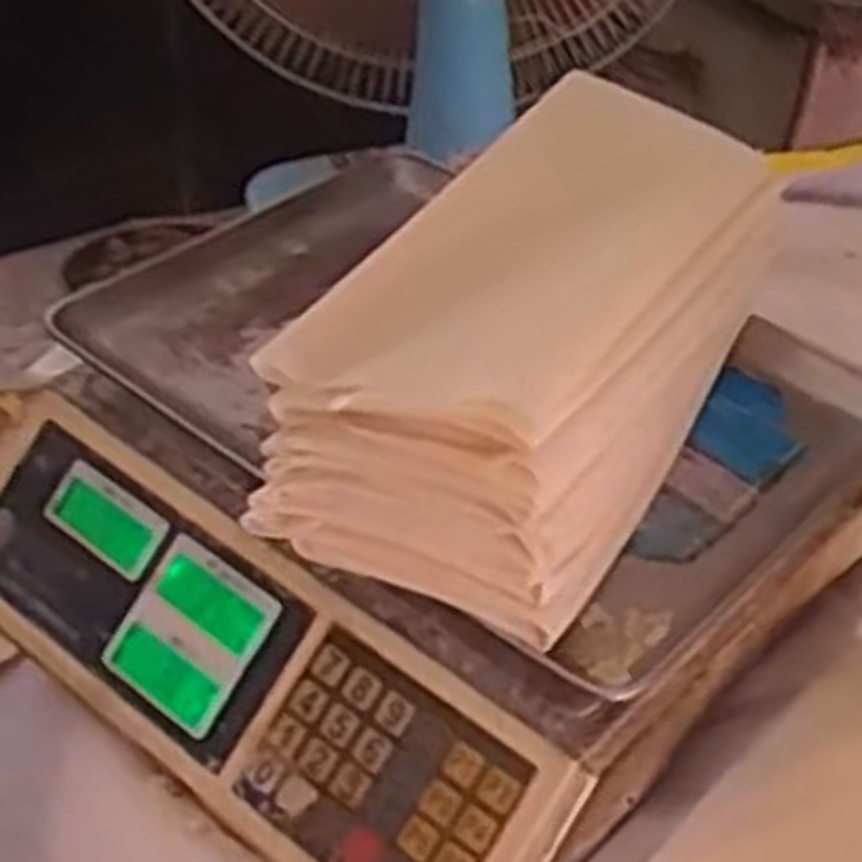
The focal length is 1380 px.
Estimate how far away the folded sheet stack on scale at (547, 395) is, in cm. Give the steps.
Endpoints: (613, 82), (365, 578)
Real span ≈ 22.9 cm
Span in the image = sqrt((613 - 365)^2 + (578 - 82)^2) = 555 px
Depth = focal length * real span / span in the image = 1380 * 22.9 / 555 = 56.9 cm
